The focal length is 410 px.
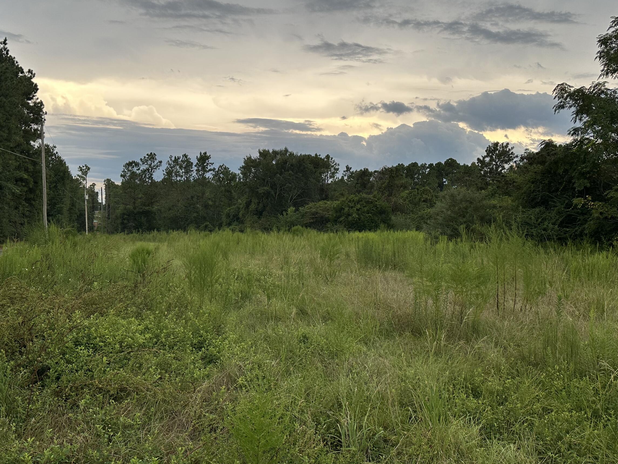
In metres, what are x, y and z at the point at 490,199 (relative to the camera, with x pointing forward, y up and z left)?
(20.16, 1.50, -8.34)

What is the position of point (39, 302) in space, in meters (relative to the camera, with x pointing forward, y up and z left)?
(4.32, -0.78, 2.97)

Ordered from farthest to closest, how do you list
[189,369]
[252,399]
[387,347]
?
[387,347] → [189,369] → [252,399]

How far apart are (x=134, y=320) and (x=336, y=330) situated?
221 centimetres

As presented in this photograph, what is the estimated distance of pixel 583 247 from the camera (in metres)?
10.2

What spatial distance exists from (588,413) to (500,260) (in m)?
2.73

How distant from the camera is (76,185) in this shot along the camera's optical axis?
227 ft

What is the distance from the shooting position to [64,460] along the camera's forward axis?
7.53 ft

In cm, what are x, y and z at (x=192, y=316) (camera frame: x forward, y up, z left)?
(489, -101, 141)

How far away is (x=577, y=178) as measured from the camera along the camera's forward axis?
12.4m

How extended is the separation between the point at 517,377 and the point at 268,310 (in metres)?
3.16

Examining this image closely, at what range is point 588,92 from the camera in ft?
40.7

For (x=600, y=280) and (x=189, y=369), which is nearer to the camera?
(x=189, y=369)

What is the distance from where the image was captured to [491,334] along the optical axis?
4.83m

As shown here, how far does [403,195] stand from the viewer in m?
38.9

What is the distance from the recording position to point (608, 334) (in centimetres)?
403

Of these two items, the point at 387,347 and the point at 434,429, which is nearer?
the point at 434,429

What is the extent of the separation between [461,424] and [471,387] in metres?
0.75

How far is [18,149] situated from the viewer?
28546 mm

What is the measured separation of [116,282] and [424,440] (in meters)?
5.11

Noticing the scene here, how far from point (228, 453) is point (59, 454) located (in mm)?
965

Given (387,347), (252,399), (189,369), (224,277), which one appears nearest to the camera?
(252,399)

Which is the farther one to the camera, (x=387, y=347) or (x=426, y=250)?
(x=426, y=250)
